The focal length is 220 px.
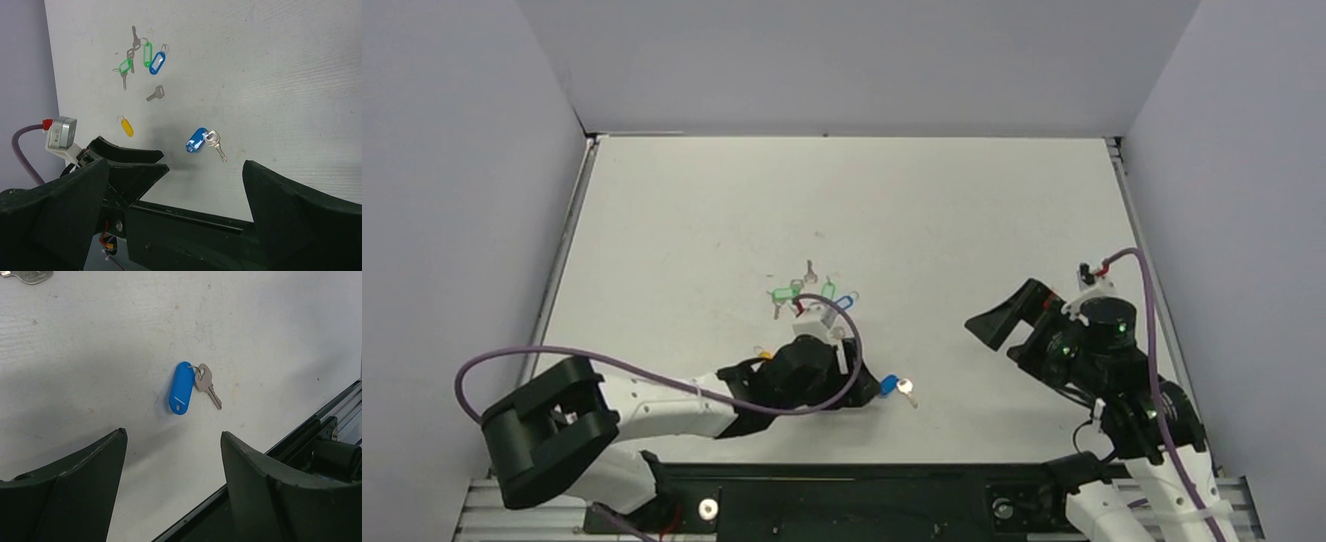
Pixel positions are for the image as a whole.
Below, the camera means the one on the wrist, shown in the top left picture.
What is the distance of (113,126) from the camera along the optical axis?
1.800 feet

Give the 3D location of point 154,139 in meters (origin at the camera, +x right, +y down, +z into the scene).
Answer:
(-0.051, 0.009, 0.450)

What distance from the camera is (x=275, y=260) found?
3.96 inches

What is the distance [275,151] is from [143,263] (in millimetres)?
410

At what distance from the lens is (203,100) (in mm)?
362

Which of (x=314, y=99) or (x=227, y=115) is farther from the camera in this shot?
(x=227, y=115)

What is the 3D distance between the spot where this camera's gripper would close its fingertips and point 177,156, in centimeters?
26.3

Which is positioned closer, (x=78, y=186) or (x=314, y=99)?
(x=78, y=186)

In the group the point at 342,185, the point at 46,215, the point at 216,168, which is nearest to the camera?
the point at 46,215

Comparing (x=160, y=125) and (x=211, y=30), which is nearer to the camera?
(x=211, y=30)

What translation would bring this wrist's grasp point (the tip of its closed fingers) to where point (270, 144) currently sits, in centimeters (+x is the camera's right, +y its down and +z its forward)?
(12.3, -0.5, 14.7)

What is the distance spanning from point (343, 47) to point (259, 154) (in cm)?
15.5

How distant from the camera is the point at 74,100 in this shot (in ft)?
2.26

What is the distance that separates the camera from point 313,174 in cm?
26.4

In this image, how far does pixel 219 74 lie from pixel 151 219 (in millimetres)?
333

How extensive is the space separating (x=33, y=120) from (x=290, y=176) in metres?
0.81

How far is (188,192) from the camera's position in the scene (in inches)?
15.83

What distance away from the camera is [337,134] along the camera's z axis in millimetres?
245

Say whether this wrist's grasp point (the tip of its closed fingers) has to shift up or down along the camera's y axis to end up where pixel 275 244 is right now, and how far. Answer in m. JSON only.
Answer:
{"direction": "down", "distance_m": 0.031}

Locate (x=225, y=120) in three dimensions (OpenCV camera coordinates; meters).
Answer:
(0.070, -0.022, 0.337)

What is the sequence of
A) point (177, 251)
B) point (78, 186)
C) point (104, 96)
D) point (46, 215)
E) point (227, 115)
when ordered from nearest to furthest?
point (46, 215), point (78, 186), point (227, 115), point (177, 251), point (104, 96)

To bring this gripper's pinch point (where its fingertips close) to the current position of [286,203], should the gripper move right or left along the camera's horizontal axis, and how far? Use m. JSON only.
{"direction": "right", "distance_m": 0.046}

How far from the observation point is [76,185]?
0.330 ft

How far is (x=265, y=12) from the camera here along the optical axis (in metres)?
0.28

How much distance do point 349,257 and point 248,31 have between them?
0.986 ft

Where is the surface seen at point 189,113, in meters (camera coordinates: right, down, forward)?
(0.016, -0.037, 0.384)

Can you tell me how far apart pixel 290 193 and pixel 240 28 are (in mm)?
283
